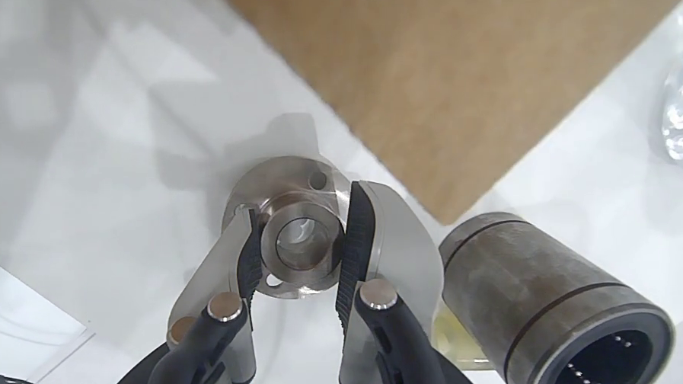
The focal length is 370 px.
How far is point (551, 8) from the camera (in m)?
0.14
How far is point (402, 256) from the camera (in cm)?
9.3
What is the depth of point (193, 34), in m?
0.12
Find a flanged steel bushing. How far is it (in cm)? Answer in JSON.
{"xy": [290, 190], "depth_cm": 11.8}
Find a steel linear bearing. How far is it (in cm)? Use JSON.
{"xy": [548, 313], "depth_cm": 10.9}
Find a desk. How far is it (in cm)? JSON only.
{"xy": [47, 92], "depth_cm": 12.6}
